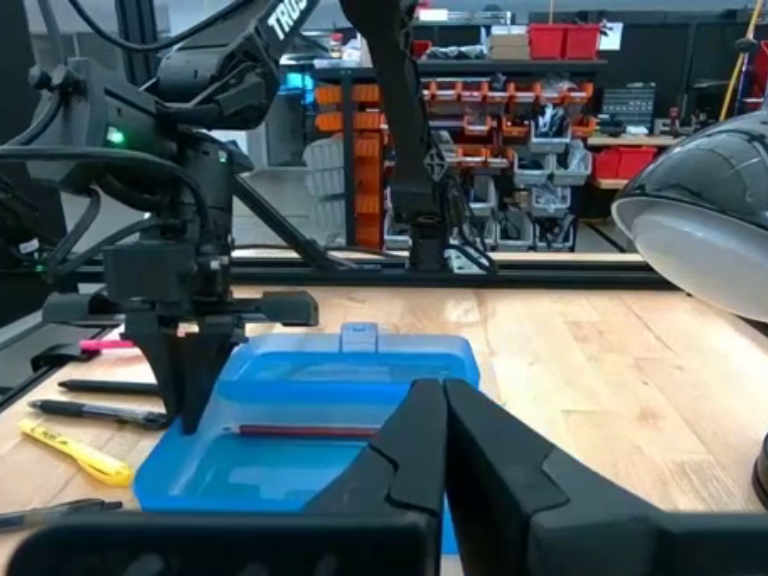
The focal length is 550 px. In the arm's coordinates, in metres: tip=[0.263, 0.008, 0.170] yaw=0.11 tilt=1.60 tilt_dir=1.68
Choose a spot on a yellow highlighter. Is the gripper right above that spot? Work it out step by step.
Yellow highlighter: pixel (105, 469)
Where the gripper would land: below the image
Offset right in the image ≈ -0.207 m
Offset up in the image ≈ 0.220 m
Image right, in the arm's axes = (cos(yaw), sin(yaw)) = (cos(0.11), sin(0.11)) = (0.994, 0.110)
Image up, in the arm's axes = (-sin(yaw), cos(yaw)) = (-0.110, 0.994)
Move = offset right × image right + offset up × image up = -0.207 × (0.994, 0.110) + 0.220 × (-0.110, 0.994) = (-0.230, 0.196) m
Goal = tip + move = (0.263, 0.008) + (-0.230, 0.196) = (0.033, 0.204) m
Distance to move = √((-0.230)² + 0.196²) = 0.302 m
Lined up (within 0.02 m)? 0.302 ≥ 0.02, so no
